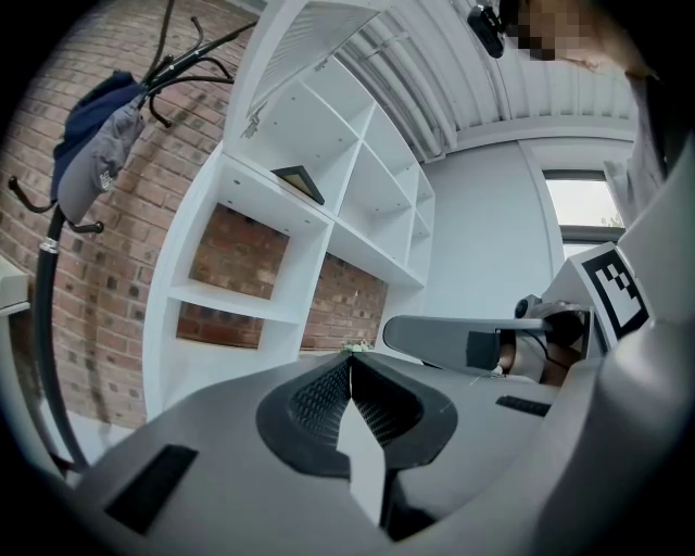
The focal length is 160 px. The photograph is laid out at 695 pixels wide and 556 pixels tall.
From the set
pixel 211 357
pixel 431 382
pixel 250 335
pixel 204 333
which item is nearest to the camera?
pixel 431 382

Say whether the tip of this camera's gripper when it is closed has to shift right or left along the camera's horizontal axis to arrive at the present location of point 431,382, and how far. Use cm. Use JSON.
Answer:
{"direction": "right", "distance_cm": 3.2}

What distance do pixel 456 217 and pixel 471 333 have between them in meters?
1.427

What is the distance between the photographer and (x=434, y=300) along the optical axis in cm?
110.0

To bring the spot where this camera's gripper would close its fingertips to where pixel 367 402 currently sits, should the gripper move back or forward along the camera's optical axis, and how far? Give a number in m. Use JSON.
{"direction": "back", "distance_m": 0.023}

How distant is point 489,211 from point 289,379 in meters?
1.520

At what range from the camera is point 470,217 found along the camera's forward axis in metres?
1.073

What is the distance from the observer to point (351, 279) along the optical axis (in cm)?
88.9

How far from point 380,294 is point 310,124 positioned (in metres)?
0.979

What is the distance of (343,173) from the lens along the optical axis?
435 millimetres

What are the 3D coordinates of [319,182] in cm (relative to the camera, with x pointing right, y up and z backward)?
(-10.5, 32.1, -52.5)

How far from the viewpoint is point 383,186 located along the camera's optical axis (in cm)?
64.9

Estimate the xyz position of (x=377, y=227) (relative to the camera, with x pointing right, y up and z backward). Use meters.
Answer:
(0.145, 0.251, -0.842)

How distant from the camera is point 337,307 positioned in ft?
2.709

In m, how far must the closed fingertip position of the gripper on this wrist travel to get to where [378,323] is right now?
1.016

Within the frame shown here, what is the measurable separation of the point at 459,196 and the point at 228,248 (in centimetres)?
162.8

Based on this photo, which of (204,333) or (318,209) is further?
(204,333)

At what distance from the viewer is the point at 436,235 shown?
4.068 ft

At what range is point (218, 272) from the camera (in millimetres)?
454

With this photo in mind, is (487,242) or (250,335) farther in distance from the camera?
(487,242)

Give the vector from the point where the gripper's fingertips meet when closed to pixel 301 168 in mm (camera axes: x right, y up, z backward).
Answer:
(-98, 251, -159)

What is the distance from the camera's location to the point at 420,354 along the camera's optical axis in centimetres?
8.8

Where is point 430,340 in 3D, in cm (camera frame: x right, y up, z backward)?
(4.8, -3.9, -8.8)

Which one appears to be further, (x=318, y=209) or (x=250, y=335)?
(x=250, y=335)

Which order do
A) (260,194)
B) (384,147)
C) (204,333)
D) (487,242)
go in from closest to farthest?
(260,194) < (204,333) < (384,147) < (487,242)

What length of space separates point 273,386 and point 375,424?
0.220 feet

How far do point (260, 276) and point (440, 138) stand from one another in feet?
6.044
